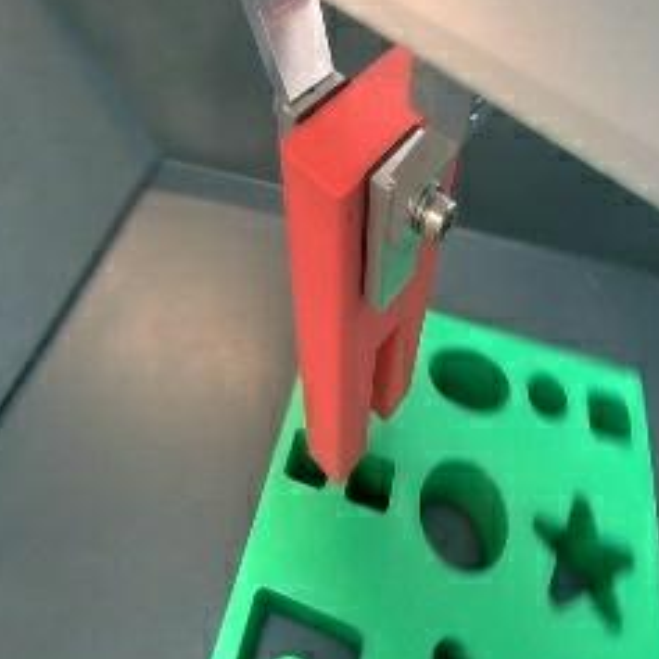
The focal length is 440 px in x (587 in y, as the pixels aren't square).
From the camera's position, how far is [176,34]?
1.357 ft

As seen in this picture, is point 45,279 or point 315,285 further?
point 45,279

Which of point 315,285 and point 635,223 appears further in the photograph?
point 635,223

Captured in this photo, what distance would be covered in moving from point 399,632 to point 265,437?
0.15m

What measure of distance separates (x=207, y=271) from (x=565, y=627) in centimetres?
34.9

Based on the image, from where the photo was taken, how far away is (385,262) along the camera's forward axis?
0.13m

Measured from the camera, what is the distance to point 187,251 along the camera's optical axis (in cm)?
43.0

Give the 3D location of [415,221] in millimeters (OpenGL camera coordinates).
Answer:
(23, 21, -115)

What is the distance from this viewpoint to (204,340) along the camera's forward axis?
0.38 metres

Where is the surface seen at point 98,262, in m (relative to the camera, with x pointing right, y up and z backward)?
(-0.227, 0.049, -0.424)

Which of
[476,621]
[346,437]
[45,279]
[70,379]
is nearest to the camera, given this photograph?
[346,437]

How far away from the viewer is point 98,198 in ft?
1.44

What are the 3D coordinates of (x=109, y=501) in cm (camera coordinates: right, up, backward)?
(-16.0, -9.5, -31.3)

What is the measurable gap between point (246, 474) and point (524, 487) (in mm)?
192

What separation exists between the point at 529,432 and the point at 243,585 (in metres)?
0.19

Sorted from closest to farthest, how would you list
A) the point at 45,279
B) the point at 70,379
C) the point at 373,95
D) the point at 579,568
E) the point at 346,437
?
the point at 373,95 < the point at 346,437 < the point at 579,568 < the point at 70,379 < the point at 45,279

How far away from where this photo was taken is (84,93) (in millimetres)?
439

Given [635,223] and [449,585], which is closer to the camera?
[449,585]

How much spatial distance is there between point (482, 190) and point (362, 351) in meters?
0.30

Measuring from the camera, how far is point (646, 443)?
10.98 inches

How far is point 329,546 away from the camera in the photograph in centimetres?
25.0

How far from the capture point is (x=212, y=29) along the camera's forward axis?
40.2 centimetres

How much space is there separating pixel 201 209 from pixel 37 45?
183mm
